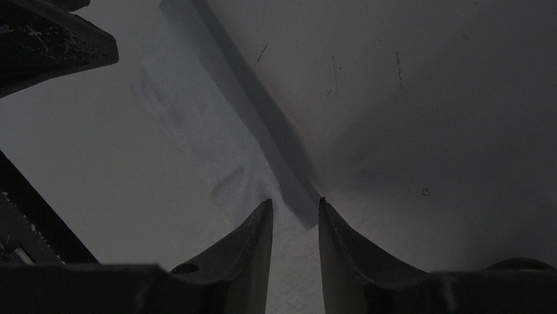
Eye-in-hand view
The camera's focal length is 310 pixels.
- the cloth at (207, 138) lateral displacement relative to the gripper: Left by 5.2cm.
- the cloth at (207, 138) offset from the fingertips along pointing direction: 5.2cm.
